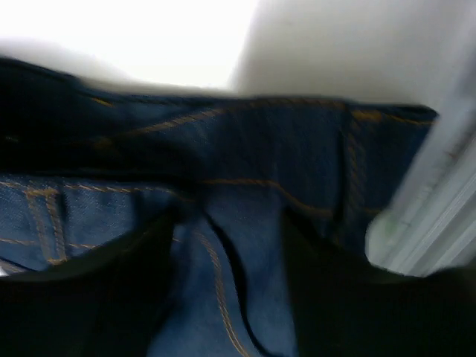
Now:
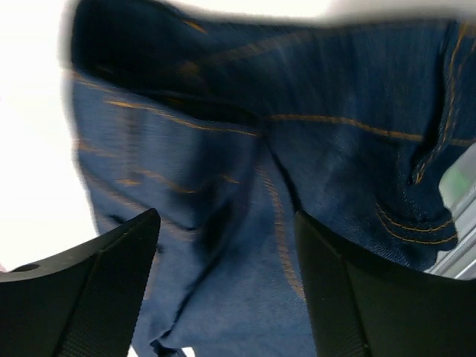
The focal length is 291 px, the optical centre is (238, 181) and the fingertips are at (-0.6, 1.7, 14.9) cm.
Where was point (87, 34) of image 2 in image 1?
out of view
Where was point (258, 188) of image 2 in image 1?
[196, 246]
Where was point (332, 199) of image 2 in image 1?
[271, 252]
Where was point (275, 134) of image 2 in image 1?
[206, 197]
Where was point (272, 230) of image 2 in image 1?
[213, 287]
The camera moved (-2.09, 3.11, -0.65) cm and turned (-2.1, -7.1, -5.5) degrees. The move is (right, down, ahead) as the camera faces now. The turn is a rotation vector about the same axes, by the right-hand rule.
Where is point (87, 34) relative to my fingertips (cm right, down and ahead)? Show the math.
Match in image 1: out of view, so can't triangulate
Estimated depth ~ 15.4 cm
Right of the camera ~ -8.1 cm
Down from the camera ~ -7.9 cm
From the fingertips = (right, down, depth) - fingertips = (-8.1, -7.9, 15.4) - (-0.6, 1.7, 14.9) = (-7.5, -9.6, 0.5) cm
Would the fingertips close on that exact spot? no
